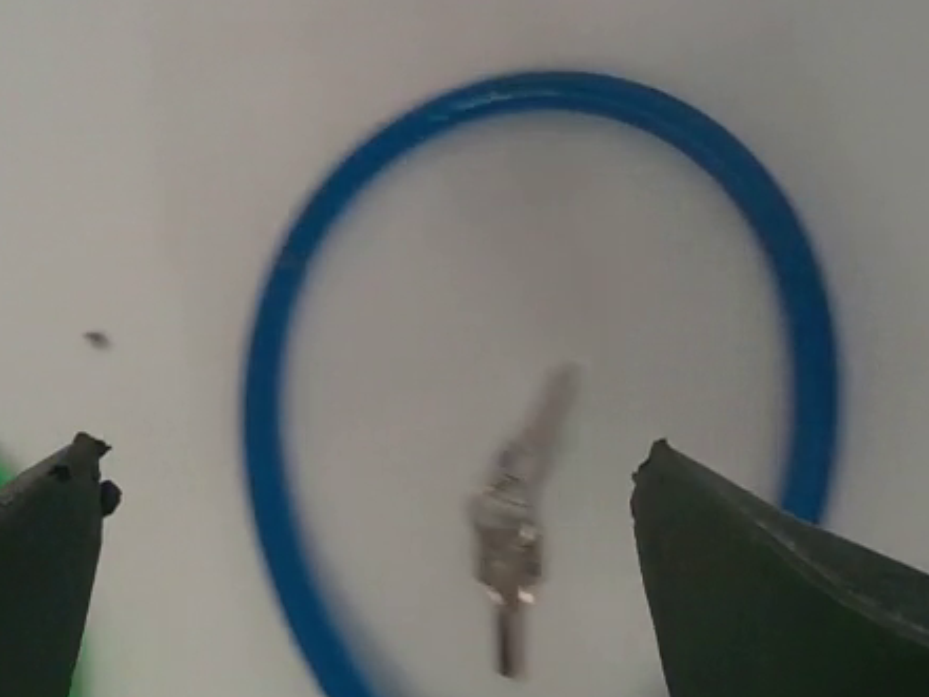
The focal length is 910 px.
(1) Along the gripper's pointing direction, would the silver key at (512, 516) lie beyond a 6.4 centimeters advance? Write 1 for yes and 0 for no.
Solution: 0
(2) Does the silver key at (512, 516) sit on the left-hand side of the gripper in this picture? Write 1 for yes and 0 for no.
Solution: 0
